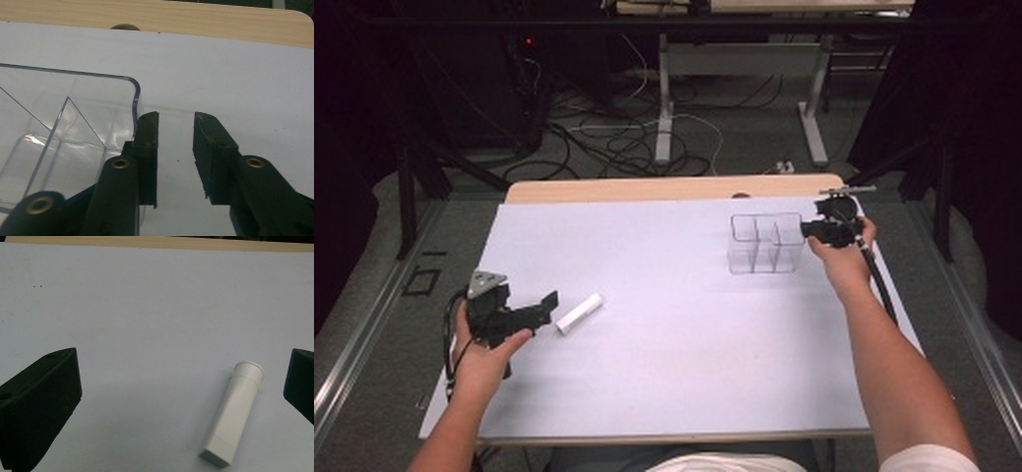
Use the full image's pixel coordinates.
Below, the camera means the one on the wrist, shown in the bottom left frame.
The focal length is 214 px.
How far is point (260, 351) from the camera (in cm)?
23.5
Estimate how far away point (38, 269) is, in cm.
25.6
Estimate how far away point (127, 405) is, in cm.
17.2
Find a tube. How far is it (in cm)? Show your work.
Position in the image: (234, 413)
Opposite edges: (220, 409), (247, 419)
Size in the image = sqrt((247 - 220)^2 + (419 - 409)^2) = 29 px
Actual size ≈ 2.1 cm
Distance from the camera = focal length * actual size / size in the image = 214 * 2.1 / 29 = 15.5 cm
